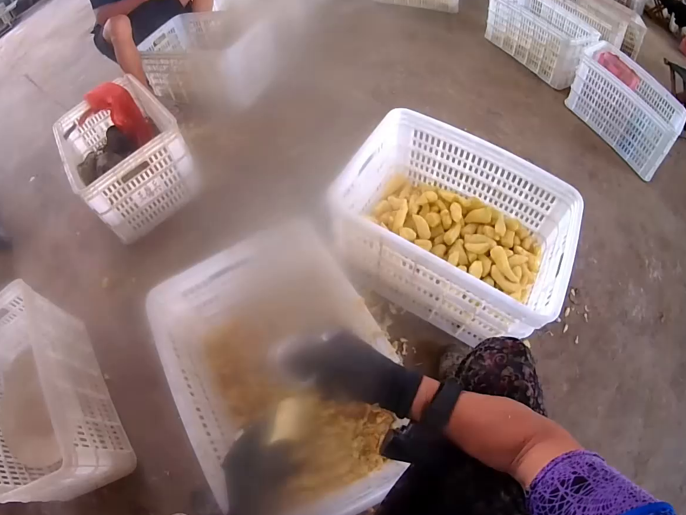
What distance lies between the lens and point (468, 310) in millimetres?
738

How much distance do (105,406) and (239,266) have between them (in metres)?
0.54

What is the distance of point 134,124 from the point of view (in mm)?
1066

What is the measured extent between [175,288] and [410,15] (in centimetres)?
171.8

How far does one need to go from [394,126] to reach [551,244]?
0.49 meters

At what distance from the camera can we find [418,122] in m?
0.83

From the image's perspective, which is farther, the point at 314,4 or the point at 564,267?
the point at 314,4

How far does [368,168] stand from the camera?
845 millimetres

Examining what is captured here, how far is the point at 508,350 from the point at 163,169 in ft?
3.10

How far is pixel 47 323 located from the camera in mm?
643

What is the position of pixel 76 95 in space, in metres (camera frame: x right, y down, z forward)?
(-1.497, -0.933, 1.505)

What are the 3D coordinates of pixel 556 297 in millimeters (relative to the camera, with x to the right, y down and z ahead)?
(418, 82, 611)

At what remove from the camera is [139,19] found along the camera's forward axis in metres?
1.04

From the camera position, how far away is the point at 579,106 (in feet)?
3.68

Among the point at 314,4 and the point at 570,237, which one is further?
the point at 314,4

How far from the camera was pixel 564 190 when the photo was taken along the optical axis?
2.320 feet

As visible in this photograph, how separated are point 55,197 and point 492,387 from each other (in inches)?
60.06

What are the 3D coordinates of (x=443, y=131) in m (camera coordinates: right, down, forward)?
(0.254, -0.295, 0.818)

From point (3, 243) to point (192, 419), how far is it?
127.0 cm

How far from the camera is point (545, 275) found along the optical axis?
729 mm
